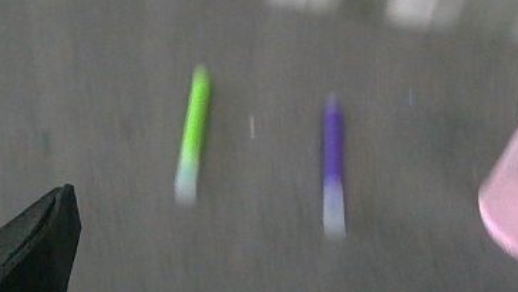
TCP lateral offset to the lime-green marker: 5.4 cm to the left
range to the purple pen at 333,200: 43.5 cm
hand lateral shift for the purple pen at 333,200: 5.5 cm to the right
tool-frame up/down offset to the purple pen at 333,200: 22.1 cm down
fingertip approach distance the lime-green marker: 31.9 cm
